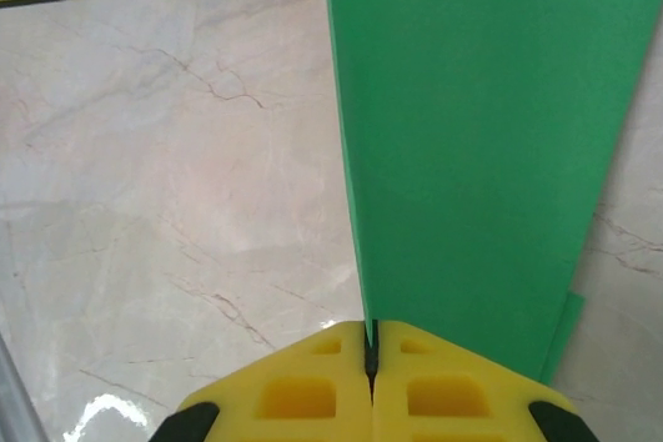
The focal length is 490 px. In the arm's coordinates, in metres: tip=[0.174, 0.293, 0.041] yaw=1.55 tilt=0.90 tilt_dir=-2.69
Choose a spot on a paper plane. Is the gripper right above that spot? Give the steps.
Paper plane: pixel (496, 89)
Going straight down, the gripper lands at: (440, 343)
Gap right in the picture: about 0.020 m
Gap up in the picture: about 0.062 m
Picture right, in the arm's axes = (cos(yaw), sin(yaw)) = (cos(1.55), sin(1.55)) = (0.021, 1.000)
Picture up, in the arm's axes = (-sin(yaw), cos(yaw)) = (-1.000, 0.021)
Move = gap right * picture right + gap up * picture up = 0.020 * (0.021, 1.000) + 0.062 * (-1.000, 0.021) = (-0.062, 0.021) m
Target = tip + move = (0.174, 0.293) + (-0.062, 0.021) = (0.112, 0.314) m
Distance to move = sqrt((-0.062)^2 + 0.021^2) = 0.065 m
Lined up (within 0.02 m)? 0.065 >= 0.02, so no
